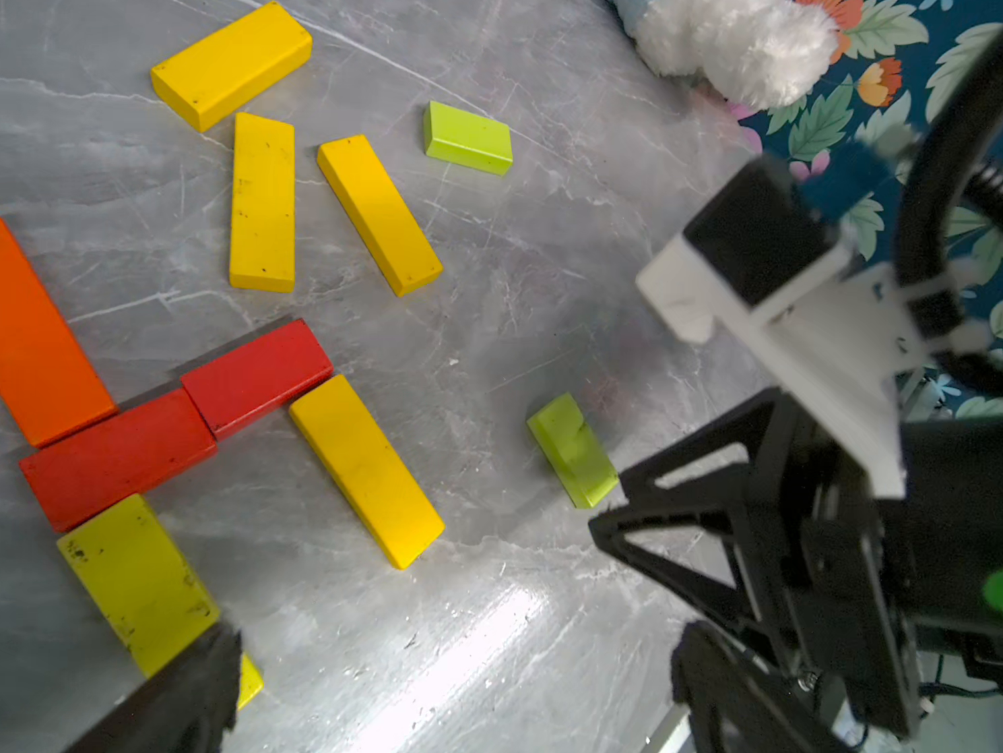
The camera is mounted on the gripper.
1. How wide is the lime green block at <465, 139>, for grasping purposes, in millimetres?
35 millimetres.
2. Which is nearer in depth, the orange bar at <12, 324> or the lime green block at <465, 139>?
The orange bar.
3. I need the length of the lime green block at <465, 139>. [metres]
0.06 metres.
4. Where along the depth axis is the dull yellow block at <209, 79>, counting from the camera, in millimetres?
241 millimetres.
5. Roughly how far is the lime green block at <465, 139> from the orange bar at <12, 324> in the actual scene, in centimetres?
25 centimetres.
